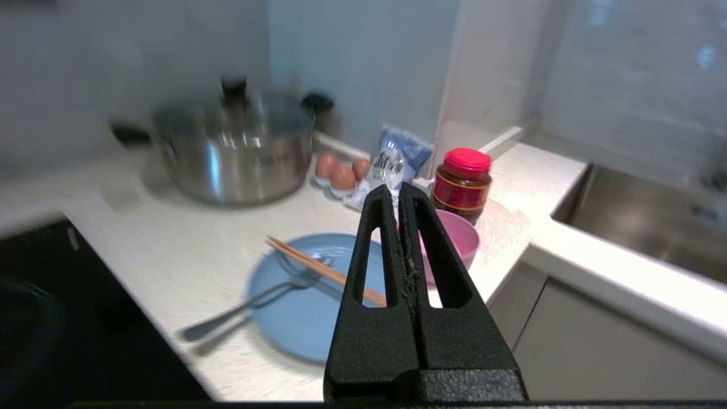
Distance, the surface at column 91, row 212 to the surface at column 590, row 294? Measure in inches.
distance from the surface at column 91, row 212 to the surface at column 590, row 294 is roughly 30.5 inches
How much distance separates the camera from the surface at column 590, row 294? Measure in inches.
The z-distance from the camera to the surface at column 590, row 294 is 22.3 inches.
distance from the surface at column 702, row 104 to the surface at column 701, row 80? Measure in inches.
Taking depth into account, the surface at column 702, row 104 and the surface at column 701, row 80 are 2.1 inches apart.
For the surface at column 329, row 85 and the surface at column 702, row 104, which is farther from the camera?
From the camera's viewpoint, the farther of the surface at column 329, row 85 and the surface at column 702, row 104 is the surface at column 702, row 104.
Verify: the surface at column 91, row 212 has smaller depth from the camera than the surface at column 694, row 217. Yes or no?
Yes
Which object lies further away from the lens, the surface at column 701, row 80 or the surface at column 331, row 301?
In terms of distance to the camera, between the surface at column 701, row 80 and the surface at column 331, row 301 the larger belongs to the surface at column 701, row 80.
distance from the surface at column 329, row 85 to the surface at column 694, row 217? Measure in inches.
The distance of the surface at column 329, row 85 from the surface at column 694, row 217 is about 34.1 inches.
